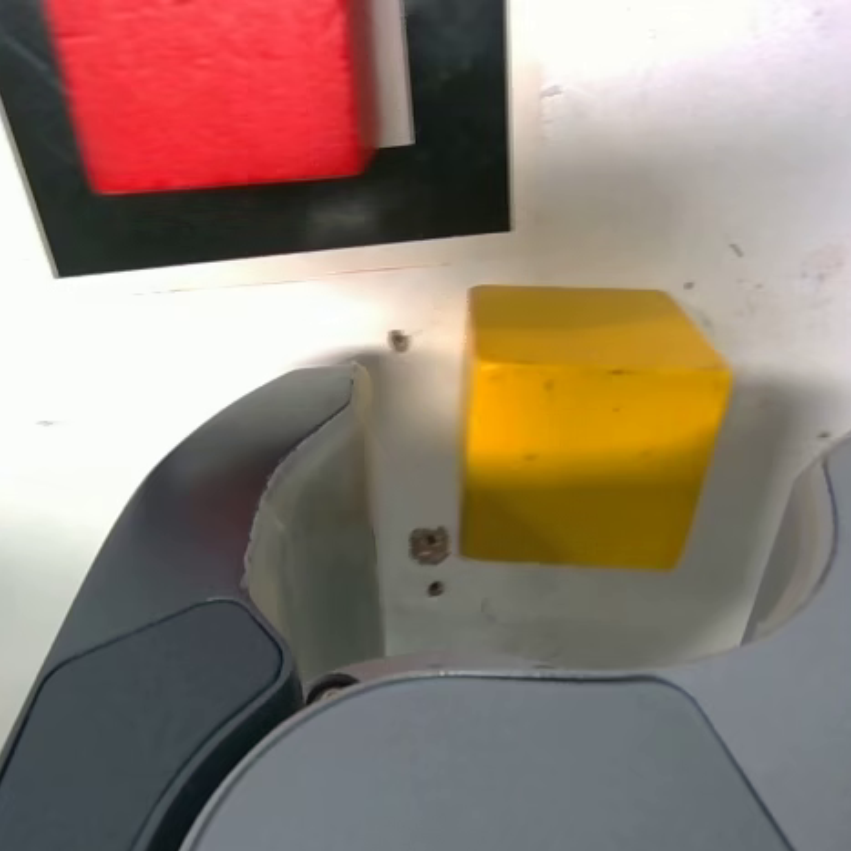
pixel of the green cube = no green cube in this image
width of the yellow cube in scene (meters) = 0.040
